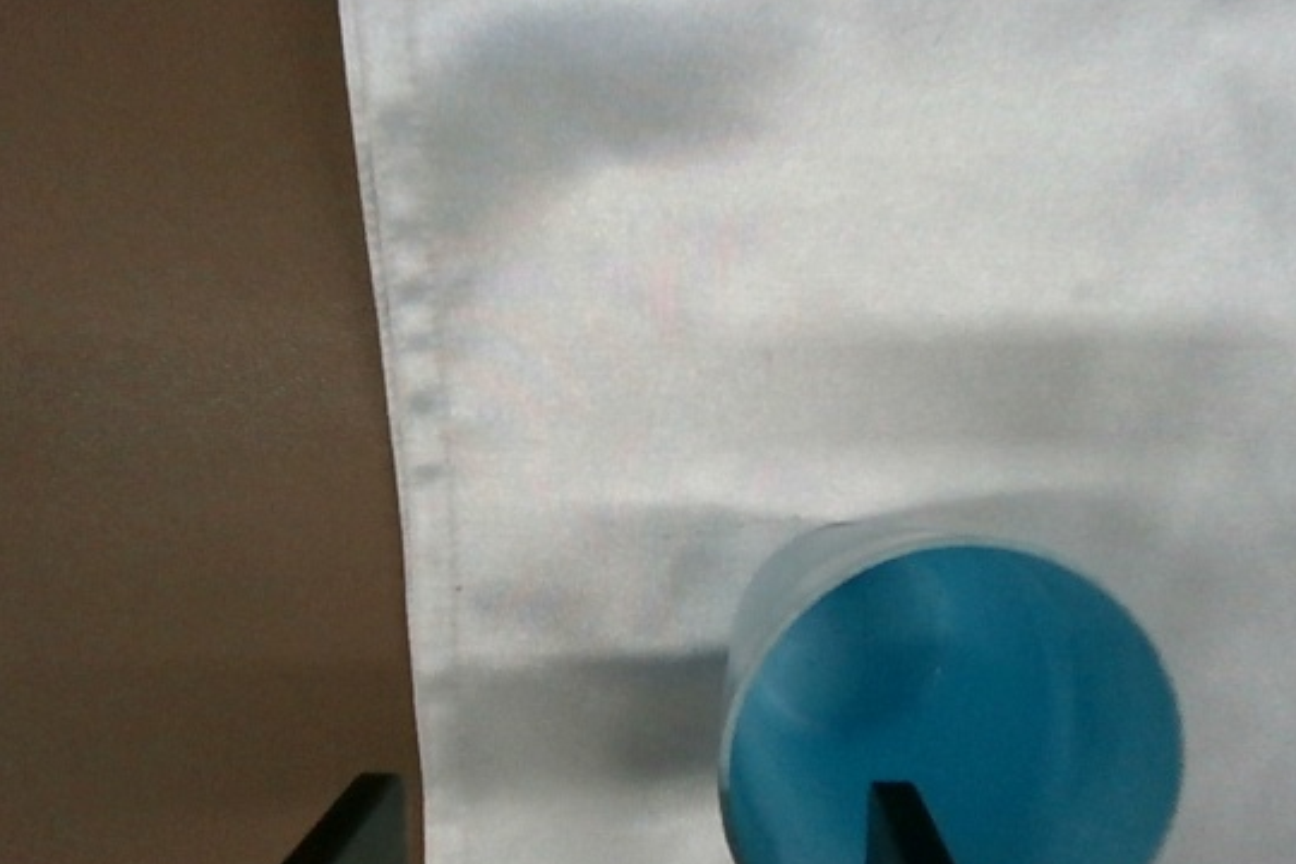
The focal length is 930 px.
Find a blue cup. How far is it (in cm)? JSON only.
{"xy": [966, 670], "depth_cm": 21.9}
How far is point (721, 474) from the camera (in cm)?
22.5
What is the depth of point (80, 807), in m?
0.23
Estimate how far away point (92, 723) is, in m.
0.23
